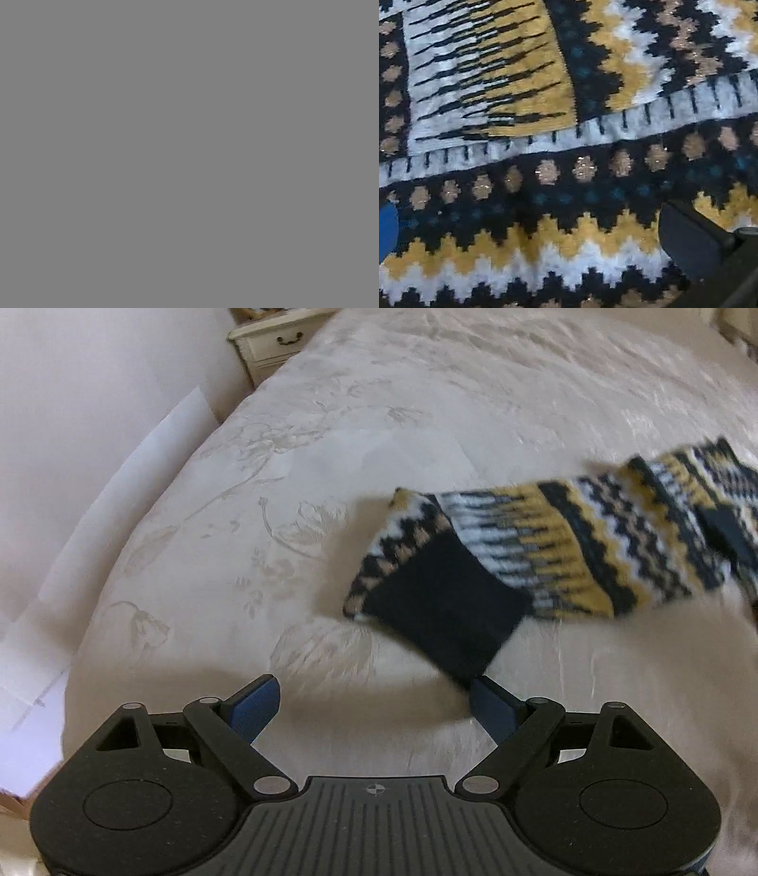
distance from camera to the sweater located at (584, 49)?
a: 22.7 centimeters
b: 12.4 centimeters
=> a
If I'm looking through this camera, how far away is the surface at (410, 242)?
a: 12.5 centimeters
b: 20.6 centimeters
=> b
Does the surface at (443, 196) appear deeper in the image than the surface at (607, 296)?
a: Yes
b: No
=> a
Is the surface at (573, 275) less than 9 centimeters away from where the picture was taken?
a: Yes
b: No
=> b
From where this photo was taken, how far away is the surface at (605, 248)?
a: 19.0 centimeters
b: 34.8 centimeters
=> a
